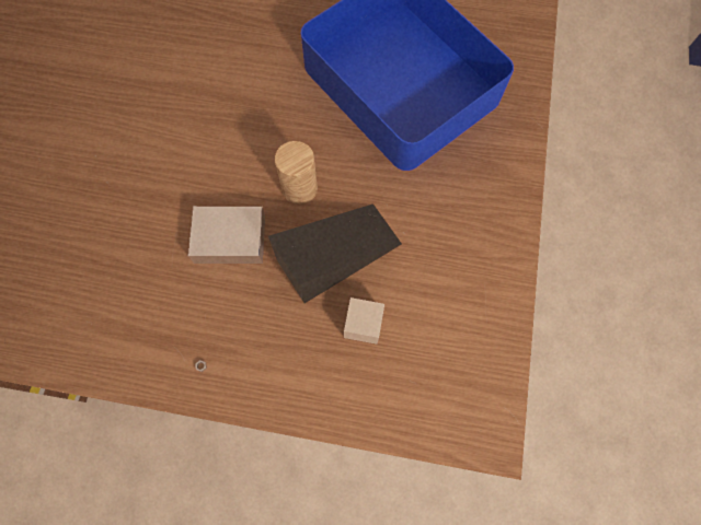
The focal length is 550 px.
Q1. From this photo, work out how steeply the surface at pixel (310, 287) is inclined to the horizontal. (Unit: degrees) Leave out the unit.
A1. 90

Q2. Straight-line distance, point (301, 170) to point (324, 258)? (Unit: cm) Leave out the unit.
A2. 9

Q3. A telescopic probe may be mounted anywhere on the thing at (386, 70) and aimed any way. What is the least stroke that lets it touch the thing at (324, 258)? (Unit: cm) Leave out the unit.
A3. 5

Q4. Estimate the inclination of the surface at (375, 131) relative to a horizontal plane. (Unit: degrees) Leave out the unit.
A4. 90

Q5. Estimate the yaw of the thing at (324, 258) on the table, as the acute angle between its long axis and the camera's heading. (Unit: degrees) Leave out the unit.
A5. 56

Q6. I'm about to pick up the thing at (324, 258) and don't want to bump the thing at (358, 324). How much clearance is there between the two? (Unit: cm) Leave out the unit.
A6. 3

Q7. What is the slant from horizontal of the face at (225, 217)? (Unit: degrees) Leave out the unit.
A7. 0

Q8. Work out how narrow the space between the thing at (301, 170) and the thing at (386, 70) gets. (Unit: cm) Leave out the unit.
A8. 8

